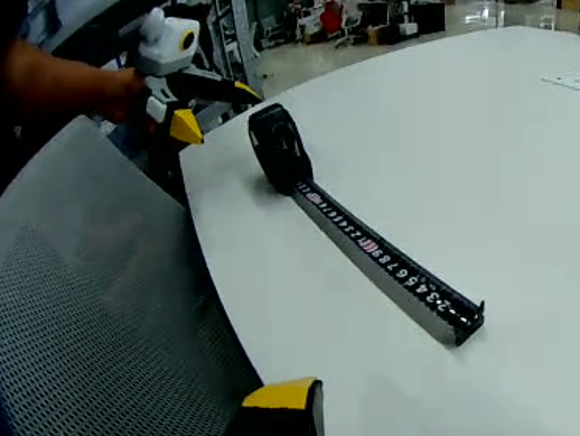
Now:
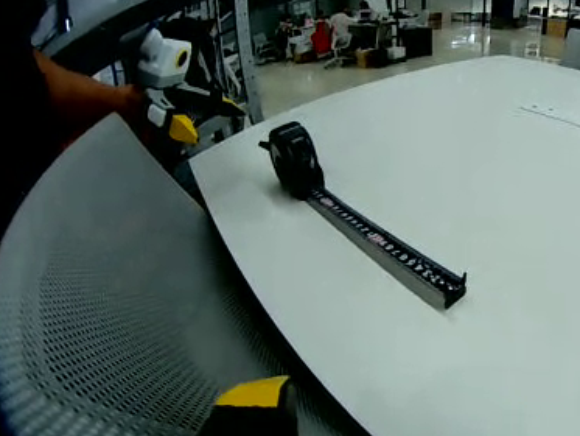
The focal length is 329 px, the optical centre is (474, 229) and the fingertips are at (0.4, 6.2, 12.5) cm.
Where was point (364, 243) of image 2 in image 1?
[355, 252]
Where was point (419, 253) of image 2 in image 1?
[422, 268]
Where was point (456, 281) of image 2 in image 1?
[471, 309]
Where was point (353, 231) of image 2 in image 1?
[342, 235]
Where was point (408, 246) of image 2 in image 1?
[408, 259]
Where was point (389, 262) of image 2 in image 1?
[383, 279]
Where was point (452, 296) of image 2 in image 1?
[465, 331]
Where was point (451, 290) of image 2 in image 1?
[464, 322]
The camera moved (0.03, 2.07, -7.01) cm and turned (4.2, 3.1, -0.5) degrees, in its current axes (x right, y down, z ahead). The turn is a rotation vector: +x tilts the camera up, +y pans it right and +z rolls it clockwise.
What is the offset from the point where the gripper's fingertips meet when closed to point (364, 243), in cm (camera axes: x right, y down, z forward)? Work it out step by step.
Match in image 1: (355, 252)
Lens distortion: small
Corrected for the turn = (355, 252) rotated by (-4.2, -3.1, 0.5) degrees = (333, 276)
Disparity in y = 276 - 243 = 33 px
Pixels from centre = 276 - 229 = 47 px
Depth = (focal length * move down - pixels from centre * move ahead) / disparity = (329 * 2.07 - 47 * (-7.01)) / 33 = (681.03 - (-329.47)) / 33 = 1010.5 / 33 = 30.6 cm
Right of the camera ≈ -10.7 cm
Down from the camera ≈ 1.4 cm
From the fingertips = (right, down, depth) - fingertips = (-10.7, 1.4, 30.6) - (0.4, 6.2, 12.5) = (-11.1, -4.8, 18.1) cm
Between the fingers? no
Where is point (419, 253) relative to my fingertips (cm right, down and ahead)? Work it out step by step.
Match in image 1: (422, 268)
Lens distortion: small
Corrected for the turn = (422, 268) rotated by (-4.2, -3.1, 0.5) degrees = (402, 293)
Disparity in y = 293 - 253 = 40 px
Pixels from centre = 293 - 229 = 64 px
Depth = (focal length * move down - pixels from centre * move ahead) / disparity = (329 * 2.07 - 64 * (-7.01)) / 40 = (681.03 - (-448.64)) / 40 = 1129.67 / 40 = 28.2 cm
Right of the camera = (x - centre x) * depth / focal length = (419 - 474) * 28.2 / 329 = -4.7 cm
Down from the camera = (y - centre y) * depth / focal length = (253 - 229) * 28.2 / 329 = 2.1 cm
From the fingertips = (right, down, depth) - fingertips = (-4.7, 2.1, 28.2) - (0.4, 6.2, 12.5) = (-5.1, -4.1, 15.7) cm
Between the fingers? no
